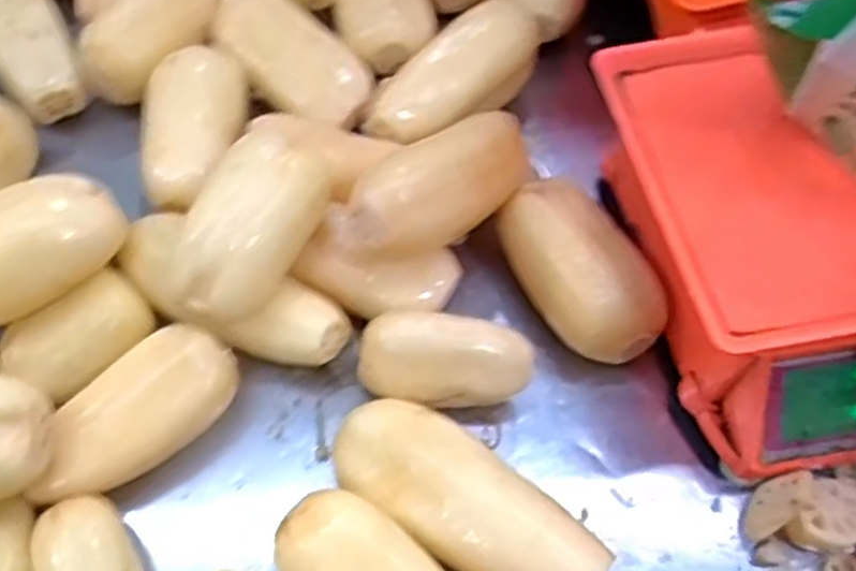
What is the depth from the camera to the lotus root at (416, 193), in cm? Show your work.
Edge pixels: (332, 236), (527, 152)
Actual span across the line of sight ≈ 14.6 cm
Apparent span = √((527 - 332)² + (236 - 152)²) = 212 px
Focal length ≈ 790 px
Distance = focal length × actual span / apparent span = 790 × 14.6 / 212 = 54.4 cm
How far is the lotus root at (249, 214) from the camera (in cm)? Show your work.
Edge pixels: (299, 144), (196, 315)
Actual span across the line of sight ≈ 13.6 cm
Apparent span = √((299 - 196)² + (315 - 144)²) = 200 px
Distance = focal length × actual span / apparent span = 790 × 13.6 / 200 = 53.7 cm
